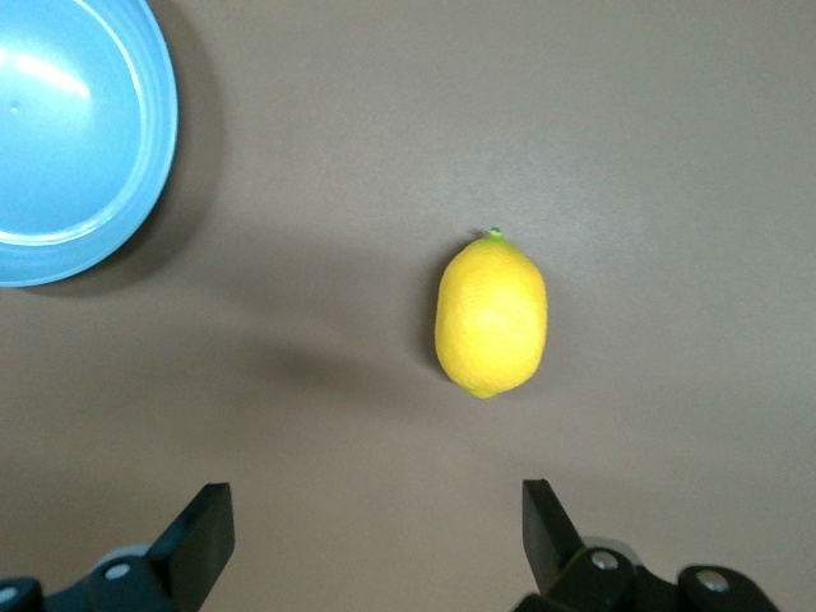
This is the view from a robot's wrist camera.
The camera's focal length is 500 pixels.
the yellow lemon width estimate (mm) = 56
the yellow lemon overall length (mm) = 91
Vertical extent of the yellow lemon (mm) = 60
